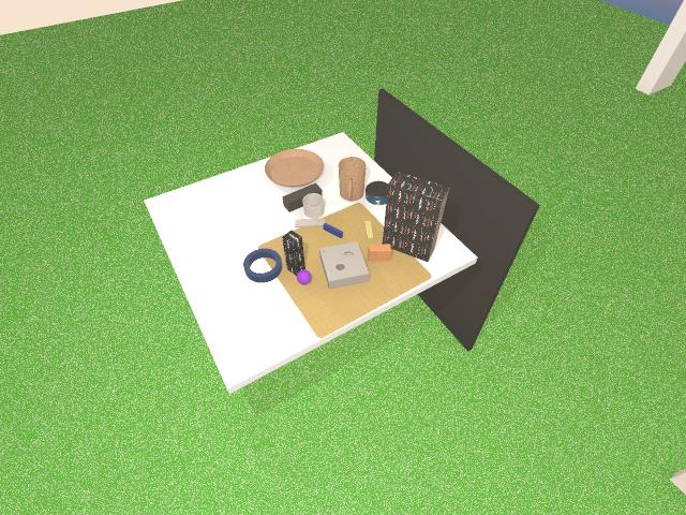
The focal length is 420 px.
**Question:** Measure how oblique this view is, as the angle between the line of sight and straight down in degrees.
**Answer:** 41

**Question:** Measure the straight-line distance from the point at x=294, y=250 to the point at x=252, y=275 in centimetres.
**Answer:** 14.3

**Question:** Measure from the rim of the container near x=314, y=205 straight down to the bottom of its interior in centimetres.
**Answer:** 4.4

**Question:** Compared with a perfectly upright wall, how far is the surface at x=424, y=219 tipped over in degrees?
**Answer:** 0

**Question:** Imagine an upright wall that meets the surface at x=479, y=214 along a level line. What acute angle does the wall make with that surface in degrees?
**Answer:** 0

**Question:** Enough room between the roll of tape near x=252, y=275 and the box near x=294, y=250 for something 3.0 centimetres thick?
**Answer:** nope

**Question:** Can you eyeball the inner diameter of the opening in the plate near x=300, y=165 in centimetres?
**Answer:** 19.7

